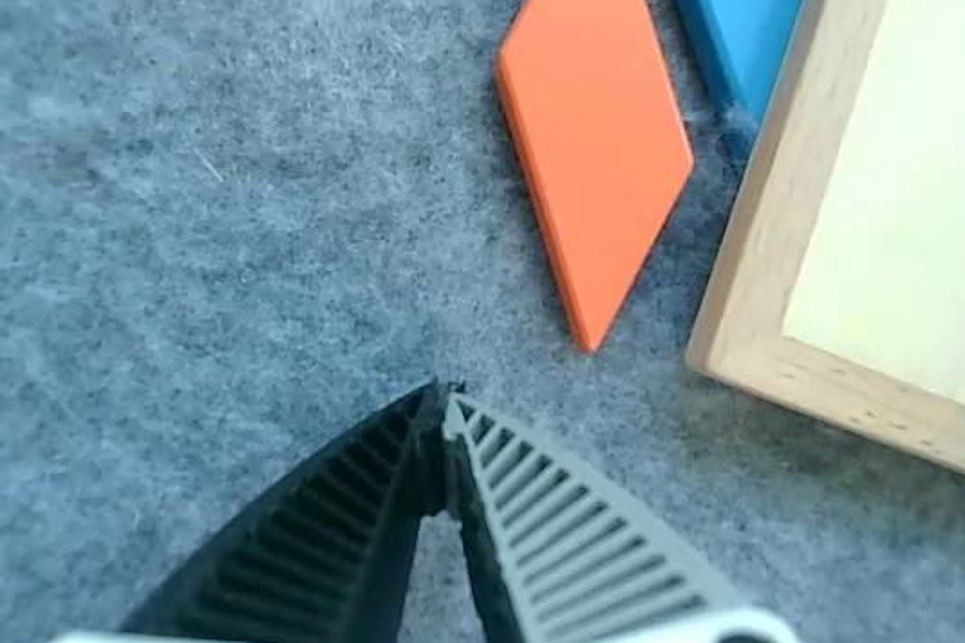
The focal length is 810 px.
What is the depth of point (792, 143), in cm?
12.2
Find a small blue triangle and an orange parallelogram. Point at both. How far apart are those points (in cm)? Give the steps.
Small blue triangle: at (736, 4), depth ≈ 13.0 cm
Orange parallelogram: at (595, 149), depth ≈ 12.6 cm
Difference in the image plane ≈ 3.3 cm
Depth difference = 13.0 − 12.6 = 0.4 cm
Total distance = √(difference in the image plane² + depth difference²) = √(3.3² + 0.4²) = 3.3 cm
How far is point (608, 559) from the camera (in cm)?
8.7
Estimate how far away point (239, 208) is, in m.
0.13
